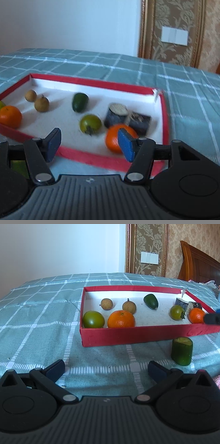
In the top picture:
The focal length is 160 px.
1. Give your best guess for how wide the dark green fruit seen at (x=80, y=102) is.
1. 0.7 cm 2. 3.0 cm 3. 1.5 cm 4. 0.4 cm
2.
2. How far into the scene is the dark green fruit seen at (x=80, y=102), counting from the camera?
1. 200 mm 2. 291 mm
2.
